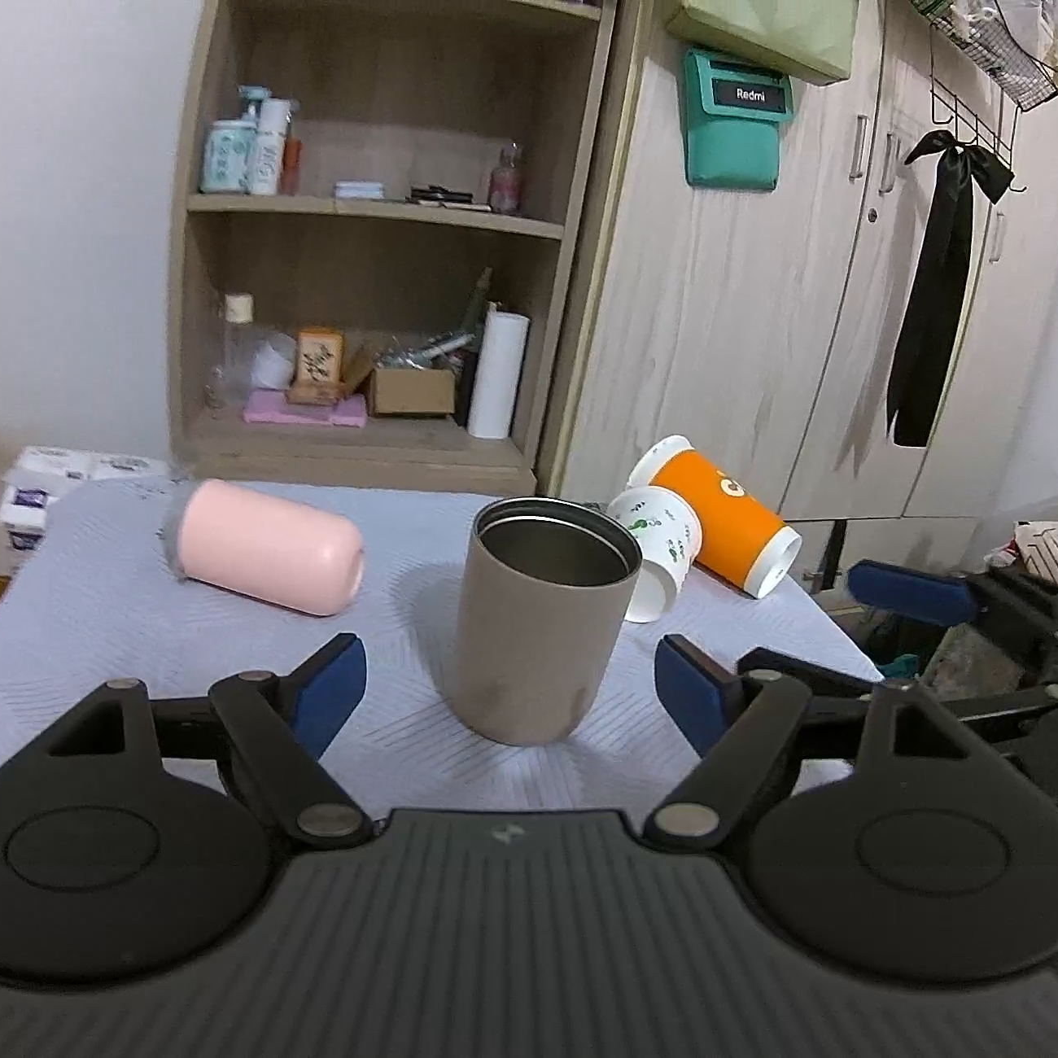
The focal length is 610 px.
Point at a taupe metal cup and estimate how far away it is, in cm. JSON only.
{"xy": [539, 601], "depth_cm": 23.6}
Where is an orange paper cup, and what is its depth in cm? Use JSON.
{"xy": [751, 548], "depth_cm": 42.7}
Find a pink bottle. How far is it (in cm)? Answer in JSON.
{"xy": [259, 545], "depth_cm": 32.0}
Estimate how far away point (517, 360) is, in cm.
82.7
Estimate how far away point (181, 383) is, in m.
0.68
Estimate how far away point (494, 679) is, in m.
0.26
